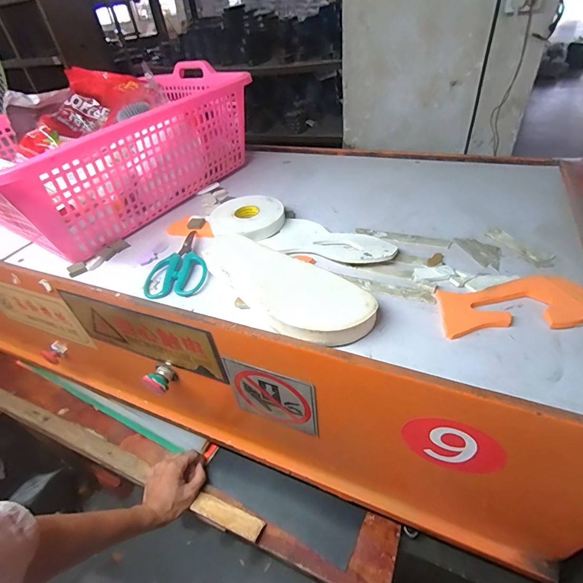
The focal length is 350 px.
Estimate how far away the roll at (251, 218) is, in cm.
57.1
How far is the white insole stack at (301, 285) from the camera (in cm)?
42.9
